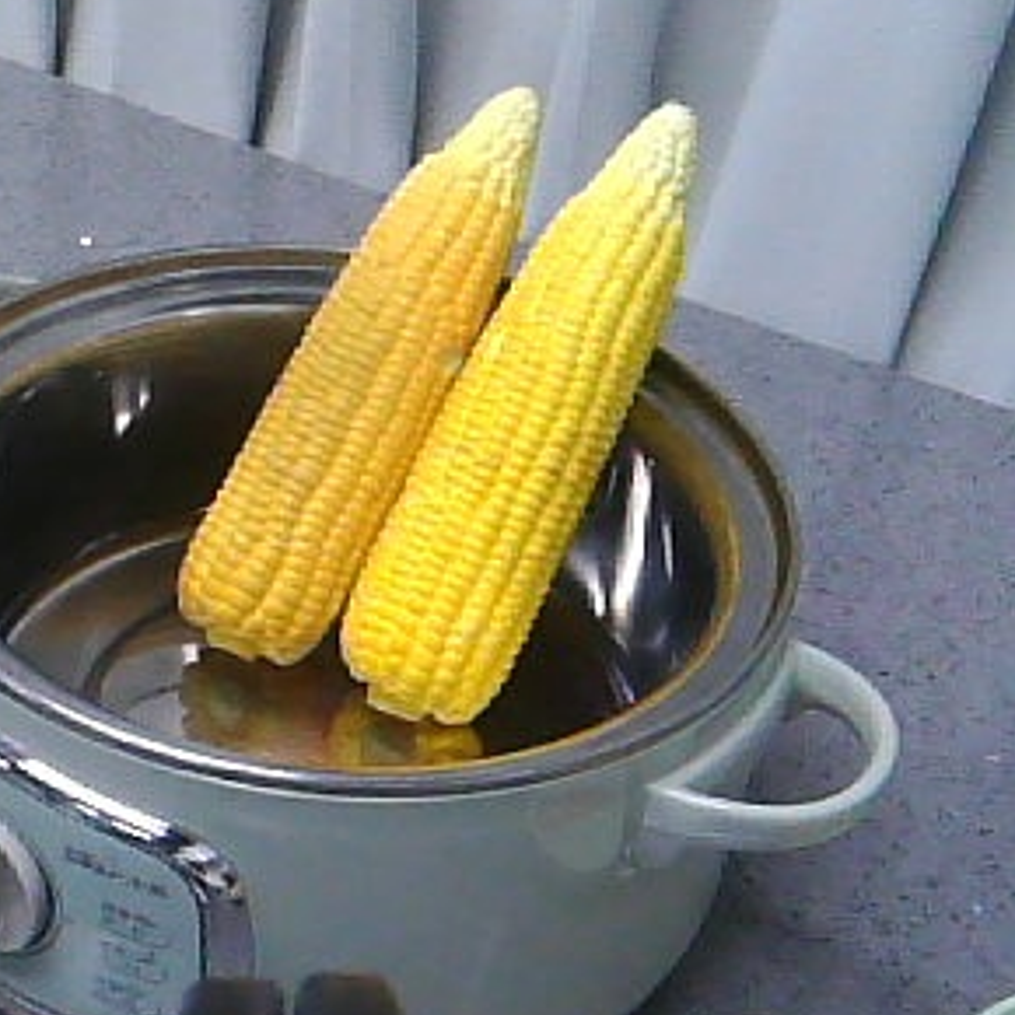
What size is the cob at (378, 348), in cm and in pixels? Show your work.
Physical size ≈ 18.1 cm
Edge pixels: (229, 648), (508, 91)
Size in the image = √((508 − 229)² + (648 − 91)²) = 623 px
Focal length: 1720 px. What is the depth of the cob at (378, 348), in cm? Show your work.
Depth = focal length × physical size / size in the image = 1720 × 18.1 / 623 = 50.0 cm
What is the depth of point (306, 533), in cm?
48.0
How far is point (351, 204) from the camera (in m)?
0.854
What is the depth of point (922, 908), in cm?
52.9
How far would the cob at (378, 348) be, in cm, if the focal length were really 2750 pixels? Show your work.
Depth = focal length × physical size / size in the image = 2750 × 18.1 / 623 = 79.9 cm
